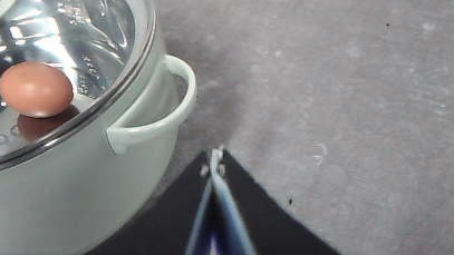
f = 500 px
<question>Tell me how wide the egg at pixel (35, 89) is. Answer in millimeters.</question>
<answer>Around 51 millimeters across.</answer>
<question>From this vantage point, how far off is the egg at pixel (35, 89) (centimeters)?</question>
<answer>Maybe 35.8 centimeters.</answer>
